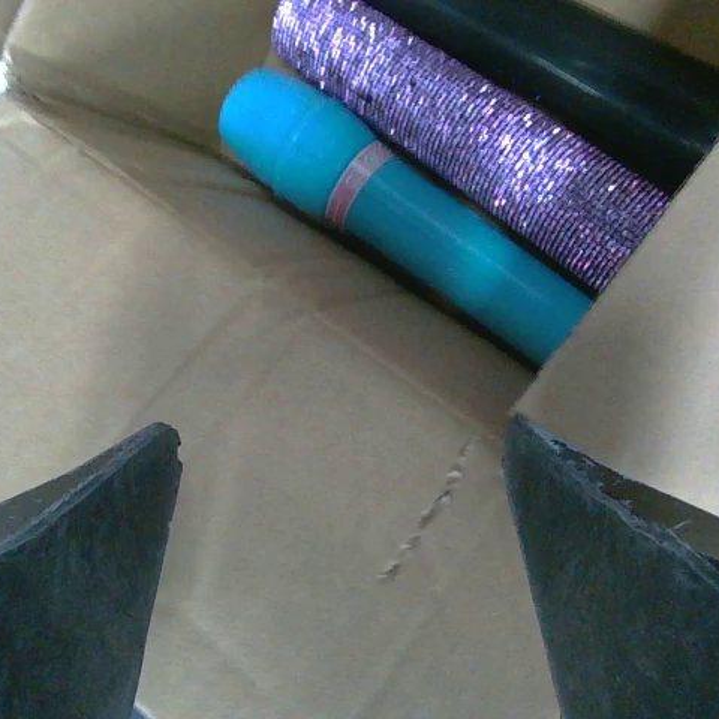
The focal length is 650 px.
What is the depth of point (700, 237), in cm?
13.8
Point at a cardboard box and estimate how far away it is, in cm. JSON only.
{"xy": [65, 288], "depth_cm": 18.3}
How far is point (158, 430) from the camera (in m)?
0.135
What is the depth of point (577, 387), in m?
0.148
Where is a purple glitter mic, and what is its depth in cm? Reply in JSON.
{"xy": [516, 161], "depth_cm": 23.3}
